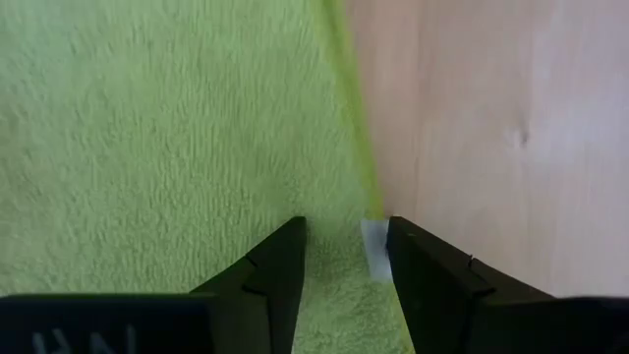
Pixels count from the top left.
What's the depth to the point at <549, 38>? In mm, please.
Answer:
129 millimetres or so.
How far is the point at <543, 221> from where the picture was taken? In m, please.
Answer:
0.126 metres, roughly.
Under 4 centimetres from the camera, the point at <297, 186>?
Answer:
No
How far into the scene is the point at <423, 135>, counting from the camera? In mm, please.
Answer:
Around 120 millimetres.
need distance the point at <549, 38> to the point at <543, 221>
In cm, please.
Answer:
approx 7.5 centimetres
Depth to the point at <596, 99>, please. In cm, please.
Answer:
13.1 centimetres, roughly.
